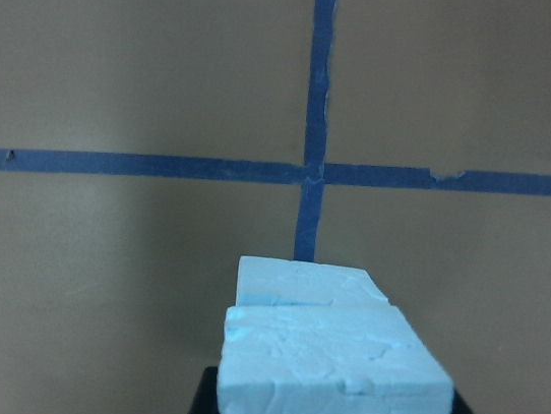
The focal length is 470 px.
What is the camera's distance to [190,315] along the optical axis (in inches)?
9.11

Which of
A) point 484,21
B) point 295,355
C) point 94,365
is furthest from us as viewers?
point 94,365

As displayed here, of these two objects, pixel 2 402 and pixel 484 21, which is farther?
pixel 2 402

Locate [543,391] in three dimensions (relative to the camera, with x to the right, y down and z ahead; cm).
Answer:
(13.8, 9.5, 23.8)

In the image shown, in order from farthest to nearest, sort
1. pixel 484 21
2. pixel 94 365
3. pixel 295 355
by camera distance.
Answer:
pixel 94 365 > pixel 484 21 > pixel 295 355

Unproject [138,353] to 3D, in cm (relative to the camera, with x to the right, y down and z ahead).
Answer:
(-6.8, 7.3, 23.5)

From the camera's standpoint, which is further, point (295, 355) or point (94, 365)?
point (94, 365)

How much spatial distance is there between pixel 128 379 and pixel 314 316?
129 mm

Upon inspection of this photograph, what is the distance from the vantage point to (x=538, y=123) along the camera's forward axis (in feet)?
0.698

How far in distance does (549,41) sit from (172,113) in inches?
6.68

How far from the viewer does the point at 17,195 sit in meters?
0.222

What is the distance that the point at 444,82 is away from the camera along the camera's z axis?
0.689 feet

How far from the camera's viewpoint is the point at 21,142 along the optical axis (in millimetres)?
217

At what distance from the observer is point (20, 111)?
0.215m

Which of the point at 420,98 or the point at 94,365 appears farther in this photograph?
the point at 94,365

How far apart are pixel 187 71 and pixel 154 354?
0.138 metres

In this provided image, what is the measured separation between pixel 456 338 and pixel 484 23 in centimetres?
14.8

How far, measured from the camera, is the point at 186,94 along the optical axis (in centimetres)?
21.2

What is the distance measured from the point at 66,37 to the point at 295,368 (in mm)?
173

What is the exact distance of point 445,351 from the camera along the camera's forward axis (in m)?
0.234

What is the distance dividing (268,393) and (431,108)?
0.488ft

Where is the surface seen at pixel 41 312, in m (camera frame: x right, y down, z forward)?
(-0.115, 0.052, 0.232)

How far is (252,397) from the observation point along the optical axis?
0.121m
